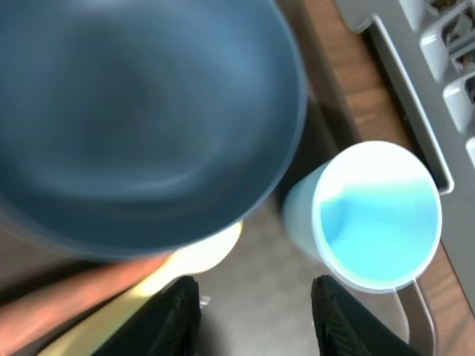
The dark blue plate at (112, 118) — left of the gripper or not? Yes
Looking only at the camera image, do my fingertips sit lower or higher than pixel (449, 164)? Lower
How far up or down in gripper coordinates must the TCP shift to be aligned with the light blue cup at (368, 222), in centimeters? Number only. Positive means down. 4
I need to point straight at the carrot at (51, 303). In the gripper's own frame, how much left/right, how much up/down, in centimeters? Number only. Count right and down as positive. (-11, 7)
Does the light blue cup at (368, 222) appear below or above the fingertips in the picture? Above
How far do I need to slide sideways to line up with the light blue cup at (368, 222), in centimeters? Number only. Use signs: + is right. 7
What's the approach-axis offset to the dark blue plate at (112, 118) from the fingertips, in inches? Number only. 6
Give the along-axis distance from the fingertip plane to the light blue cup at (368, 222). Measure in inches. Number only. 4
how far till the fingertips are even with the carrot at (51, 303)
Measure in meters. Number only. 0.06
